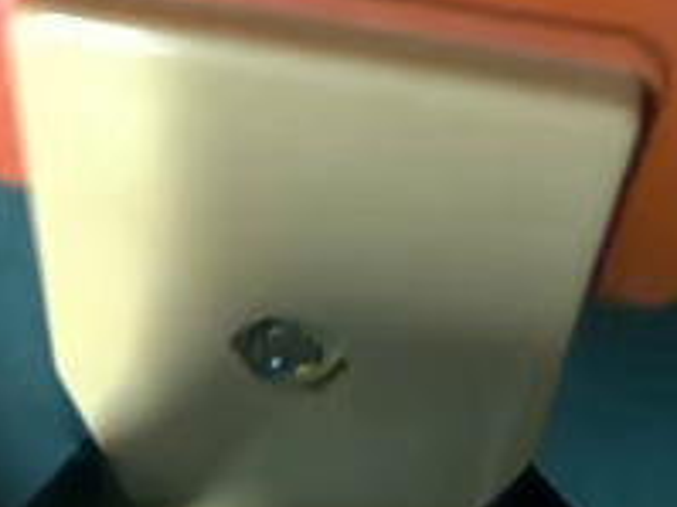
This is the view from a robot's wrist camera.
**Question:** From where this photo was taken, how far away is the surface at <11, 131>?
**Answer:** 2.4 in

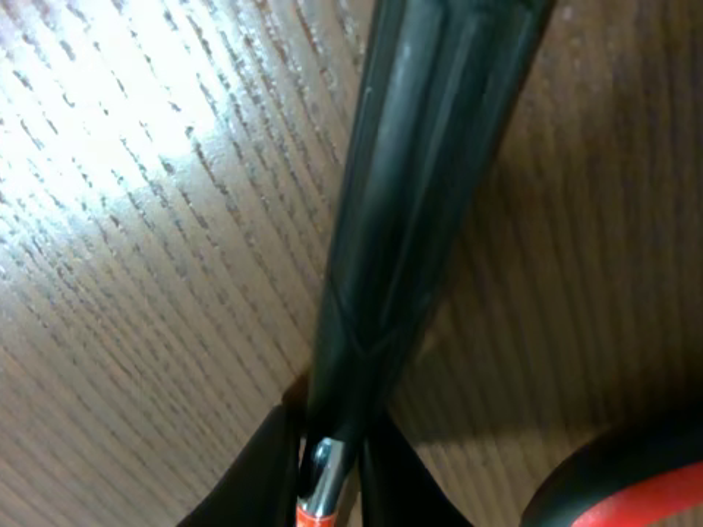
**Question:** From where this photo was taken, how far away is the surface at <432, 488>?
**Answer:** 2.5 in

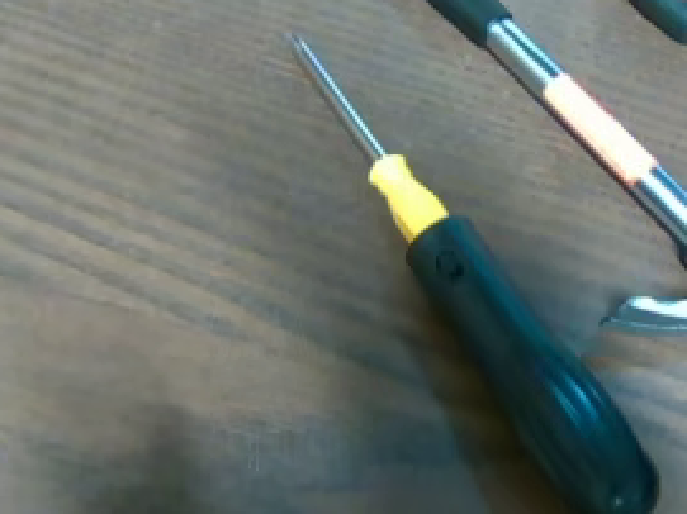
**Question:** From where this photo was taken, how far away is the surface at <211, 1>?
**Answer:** 9.3 in

